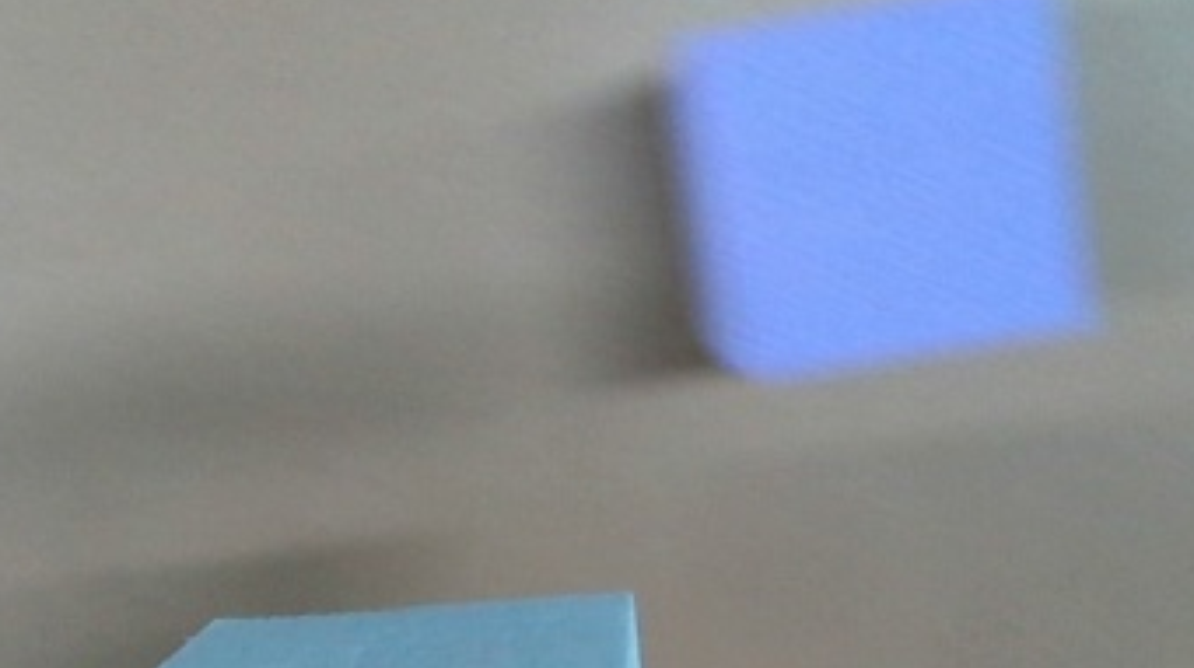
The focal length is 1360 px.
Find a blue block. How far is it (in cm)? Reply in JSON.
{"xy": [873, 159], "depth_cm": 21.9}
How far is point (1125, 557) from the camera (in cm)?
29.3
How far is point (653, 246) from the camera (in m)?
0.29
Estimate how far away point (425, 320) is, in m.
0.29
